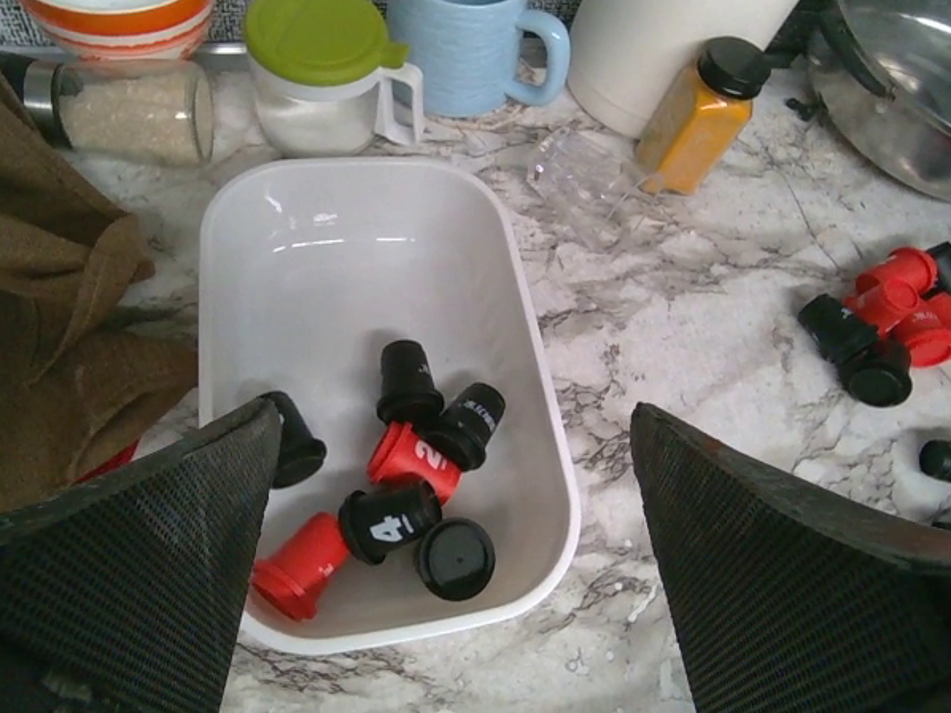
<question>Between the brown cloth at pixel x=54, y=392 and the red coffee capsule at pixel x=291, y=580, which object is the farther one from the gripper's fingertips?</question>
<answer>The brown cloth</answer>
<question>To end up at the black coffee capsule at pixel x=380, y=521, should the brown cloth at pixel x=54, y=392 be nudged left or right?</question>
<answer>Right</answer>
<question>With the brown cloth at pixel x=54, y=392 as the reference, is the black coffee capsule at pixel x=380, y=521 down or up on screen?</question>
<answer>Down</answer>
